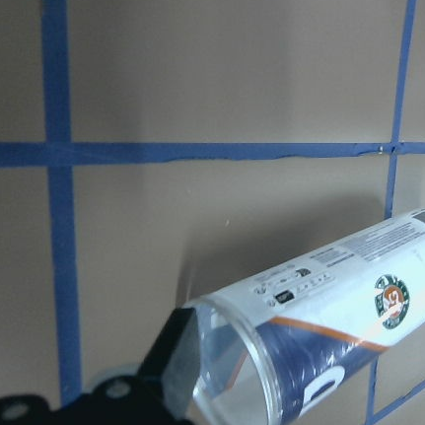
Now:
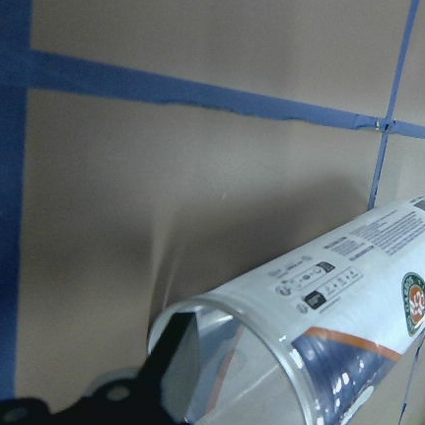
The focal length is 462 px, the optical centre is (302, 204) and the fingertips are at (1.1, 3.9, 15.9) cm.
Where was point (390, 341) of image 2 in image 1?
[358, 331]
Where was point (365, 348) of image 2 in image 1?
[326, 335]
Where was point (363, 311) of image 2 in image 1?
[328, 306]
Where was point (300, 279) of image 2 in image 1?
[277, 282]
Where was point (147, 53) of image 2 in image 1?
[152, 130]
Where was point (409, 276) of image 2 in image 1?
[385, 278]
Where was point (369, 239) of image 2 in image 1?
[352, 248]
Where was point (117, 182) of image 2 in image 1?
[140, 220]
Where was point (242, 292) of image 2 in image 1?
[230, 292]
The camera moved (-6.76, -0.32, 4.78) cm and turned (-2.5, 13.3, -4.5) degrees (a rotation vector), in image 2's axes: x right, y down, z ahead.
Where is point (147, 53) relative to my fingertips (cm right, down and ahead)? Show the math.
Match in image 1: (152, 130)
Lens distortion: small
Corrected for the turn = (152, 130) rotated by (2.5, -13.3, 4.5) degrees = (28, 82)
Disparity in x = 28 - 147 = -119 px
Pixels from centre = 28 - 302 = -274 px
Depth = (focal length × move right - pixels from centre × move ahead) / disparity = (462 × (-6.76) - (-274) × 4.78) / (-119) = (-3123.12 - (-1309.72)) / (-119) = -1813.4 / (-119) = 15.2 cm
Right of the camera = (x - centre x) × depth / focal length = (147 - 302) × 15.2 / 462 = -5.1 cm
Down from the camera = (y - centre y) × depth / focal length = (53 - 204) × 15.2 / 462 = -5.0 cm
From the fingertips = (right, down, depth) - fingertips = (-5.1, -5.0, 15.2) - (1.1, 3.9, 15.9) = (-6.2, -8.9, -0.7) cm
Would closing now pinch that exact spot? no
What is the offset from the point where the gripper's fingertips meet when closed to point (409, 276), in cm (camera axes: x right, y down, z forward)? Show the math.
Match in image 1: (385, 278)
Lens distortion: small
Corrected for the turn = (385, 278) rotated by (2.5, -13.3, 4.5) degrees = (272, 259)
Disparity in x = 272 - 409 = -137 px
Pixels from centre = 272 - 302 = -30 px
Depth = (focal length × move right - pixels from centre × move ahead) / disparity = (462 × (-6.76) - (-30) × 4.78) / (-137) = (-3123.12 - (-143.4)) / (-137) = -2979.72 / (-137) = 21.7 cm
Right of the camera = (x - centre x) × depth / focal length = (409 - 302) × 21.7 / 462 = 5.0 cm
Down from the camera = (y - centre y) × depth / focal length = (276 - 204) × 21.7 / 462 = 3.4 cm
From the fingertips = (right, down, depth) - fingertips = (5.0, 3.4, 21.7) - (1.1, 3.9, 15.9) = (3.9, -0.5, 5.8) cm
Would closing now pinch that exact spot? no
